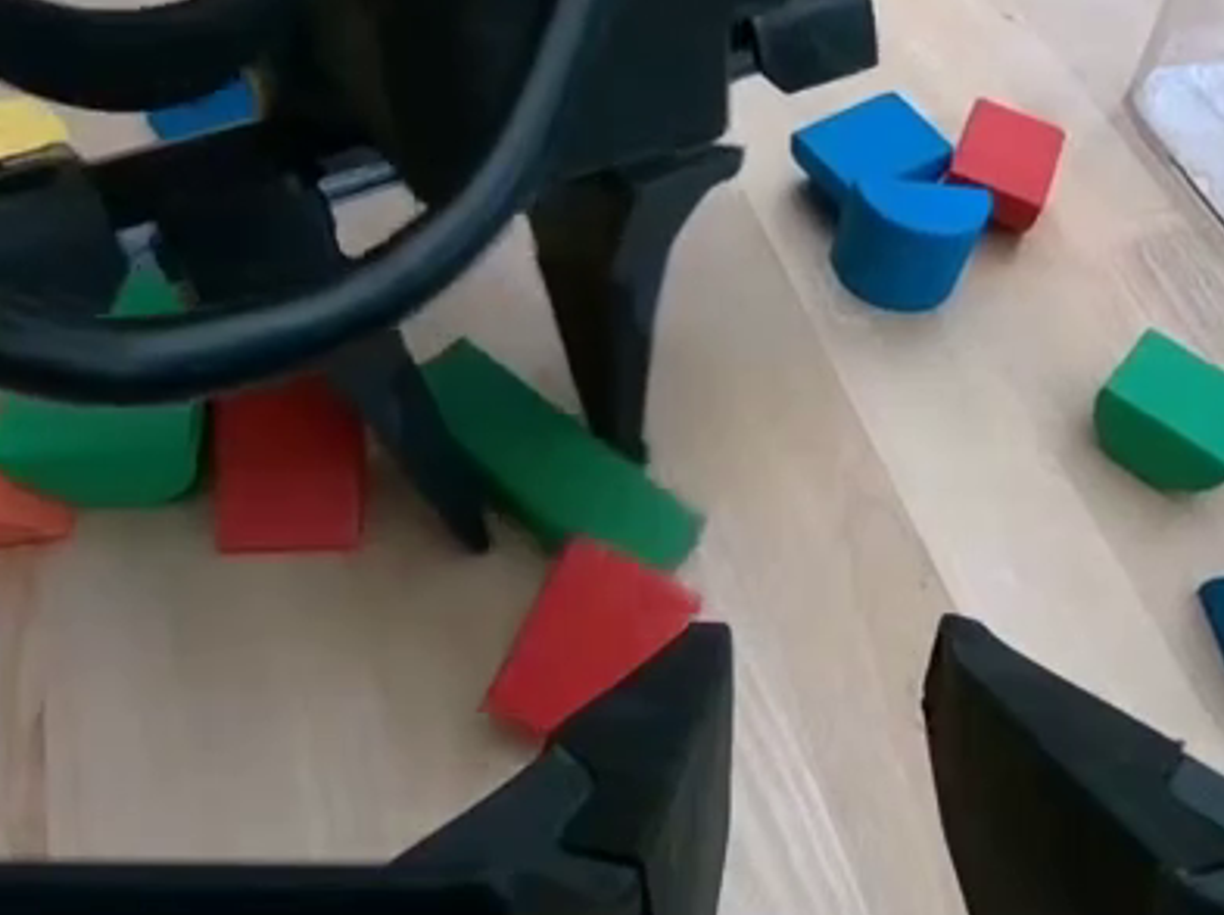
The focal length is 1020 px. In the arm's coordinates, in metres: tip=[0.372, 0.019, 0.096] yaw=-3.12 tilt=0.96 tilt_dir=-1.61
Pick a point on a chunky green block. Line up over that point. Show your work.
Chunky green block: pixel (1178, 415)
Where the gripper would land: (754, 883)
Error right in the image ≈ 0.105 m
Error up in the image ≈ 0.110 m
Image right, in the arm's axes = (cos(yaw), sin(yaw)) = (cos(-3.12), sin(-3.12)) = (-1.000, -0.022)
Image up, in the arm's axes = (-sin(yaw), cos(yaw)) = (0.022, -1.000)
Move = error right × image right + error up × image up = 0.105 × (-1.000, -0.022) + 0.110 × (0.022, -1.000) = (-0.103, -0.112) m
New position = tip + move = (0.372, 0.019) + (-0.103, -0.112) = (0.269, -0.093) m
Distance to move = √((-0.103)² + (-0.112)²) = 0.152 m
Lined up before the move (within 0.02 m)? 0.152 ≥ 0.02, so no
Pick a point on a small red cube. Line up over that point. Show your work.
Small red cube: pixel (1010, 144)
Where the gripper would land: (754, 883)
Error right in the image ≈ 0.074 m
Error up in the image ≈ 0.205 m
Image right, in the arm's axes = (cos(yaw), sin(yaw)) = (cos(-3.12), sin(-3.12)) = (-1.000, -0.022)
Image up, in the arm's axes = (-sin(yaw), cos(yaw)) = (0.022, -1.000)
Move = error right × image right + error up × image up = 0.074 × (-1.000, -0.022) + 0.205 × (0.022, -1.000) = (-0.069, -0.207) m
New position = tip + move = (0.372, 0.019) + (-0.069, -0.207) = (0.303, -0.188) m
Distance to move = √((-0.069)² + (-0.207)²) = 0.218 m
Lined up before the move (within 0.02 m)? 0.218 ≥ 0.02, so no
